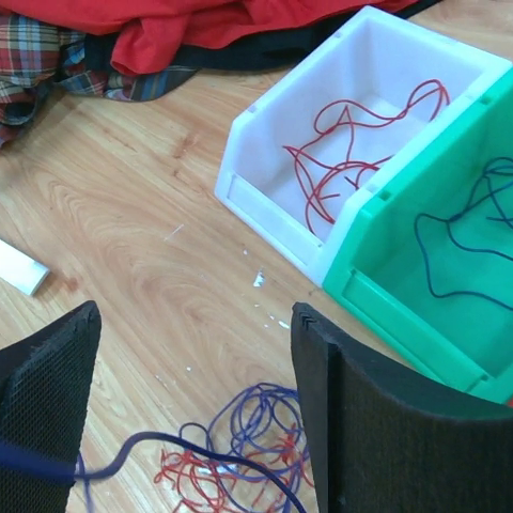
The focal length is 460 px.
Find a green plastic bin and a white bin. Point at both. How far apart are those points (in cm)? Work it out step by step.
Green plastic bin: at (481, 346), depth ~ 28.8 cm
White bin: at (384, 53), depth ~ 35.8 cm
Offset in the image plane ~ 21.9 cm
Depth offset = 35.8 - 28.8 = 7.0 cm
Total distance = sqrt(offset in the image plane**2 + depth offset**2) = sqrt(21.9**2 + 7.0**2) = 23.0 cm
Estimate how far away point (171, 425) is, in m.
0.33
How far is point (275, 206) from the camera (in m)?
0.33
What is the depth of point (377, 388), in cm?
7.8
